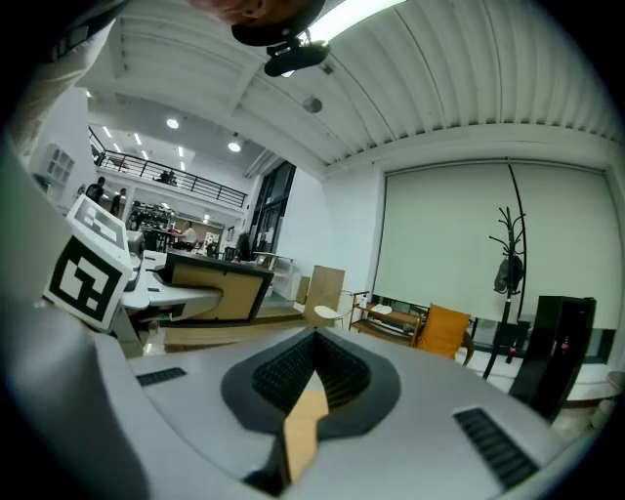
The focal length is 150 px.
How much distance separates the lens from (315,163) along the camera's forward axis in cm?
255.4

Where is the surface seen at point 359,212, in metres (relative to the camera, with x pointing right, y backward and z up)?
(0.675, -2.129, 0.614)

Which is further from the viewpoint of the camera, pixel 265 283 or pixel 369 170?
pixel 369 170

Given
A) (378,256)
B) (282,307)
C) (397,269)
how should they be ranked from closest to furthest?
(397,269) < (378,256) < (282,307)

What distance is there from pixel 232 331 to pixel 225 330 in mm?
91

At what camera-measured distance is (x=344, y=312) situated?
77.90 inches

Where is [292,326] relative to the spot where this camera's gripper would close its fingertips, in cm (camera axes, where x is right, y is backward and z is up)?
(-32.0, -187.2, -100.9)

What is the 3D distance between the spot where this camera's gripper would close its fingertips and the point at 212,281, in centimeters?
13.8

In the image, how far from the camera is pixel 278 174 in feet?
18.291

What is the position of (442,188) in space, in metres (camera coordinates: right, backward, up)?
(1.632, -1.443, 0.820)

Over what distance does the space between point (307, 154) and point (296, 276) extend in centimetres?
229.3

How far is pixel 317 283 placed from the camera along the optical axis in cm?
241.4

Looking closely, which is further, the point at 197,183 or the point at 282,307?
the point at 197,183

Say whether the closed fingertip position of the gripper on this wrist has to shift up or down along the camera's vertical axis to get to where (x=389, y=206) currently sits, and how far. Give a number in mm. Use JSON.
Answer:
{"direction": "up", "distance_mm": 734}

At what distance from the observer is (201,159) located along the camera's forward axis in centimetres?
510.1

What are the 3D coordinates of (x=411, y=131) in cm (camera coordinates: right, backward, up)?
(131.6, -145.0, 166.4)

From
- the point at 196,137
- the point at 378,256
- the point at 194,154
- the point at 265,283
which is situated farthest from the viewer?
the point at 194,154

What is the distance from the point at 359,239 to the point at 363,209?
0.472 m

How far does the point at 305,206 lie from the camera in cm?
315.1

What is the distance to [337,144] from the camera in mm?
2094

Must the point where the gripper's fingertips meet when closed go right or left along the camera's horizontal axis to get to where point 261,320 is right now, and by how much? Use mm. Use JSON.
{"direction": "left", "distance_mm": 733}

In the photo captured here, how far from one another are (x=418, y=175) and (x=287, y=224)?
284.5cm

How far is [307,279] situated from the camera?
2.628 meters

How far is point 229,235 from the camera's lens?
660.1 cm

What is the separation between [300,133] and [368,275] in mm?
2420

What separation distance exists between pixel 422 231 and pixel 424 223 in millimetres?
118

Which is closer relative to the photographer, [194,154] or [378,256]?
[378,256]
